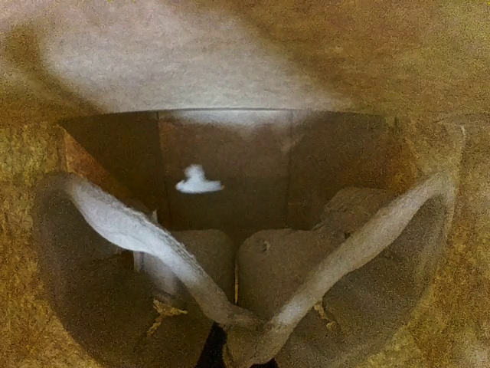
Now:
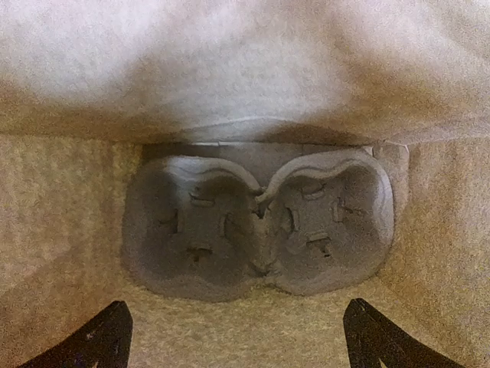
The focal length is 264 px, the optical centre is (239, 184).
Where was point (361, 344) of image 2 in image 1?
on the gripper
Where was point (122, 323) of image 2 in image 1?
on the gripper
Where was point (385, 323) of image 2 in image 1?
on the gripper
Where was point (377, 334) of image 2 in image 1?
on the gripper
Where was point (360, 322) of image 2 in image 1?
on the gripper
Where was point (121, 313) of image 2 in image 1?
on the gripper
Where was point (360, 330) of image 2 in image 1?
on the gripper
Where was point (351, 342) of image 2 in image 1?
on the gripper
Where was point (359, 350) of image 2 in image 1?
on the gripper
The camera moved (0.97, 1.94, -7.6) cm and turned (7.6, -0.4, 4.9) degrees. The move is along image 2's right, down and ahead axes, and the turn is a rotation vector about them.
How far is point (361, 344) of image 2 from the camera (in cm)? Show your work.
In image 1: it moves with the camera, so can't triangulate
Depth by eye: about 7.8 cm
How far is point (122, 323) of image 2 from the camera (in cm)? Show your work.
In image 1: it moves with the camera, so can't triangulate
Depth by eye: about 8.6 cm
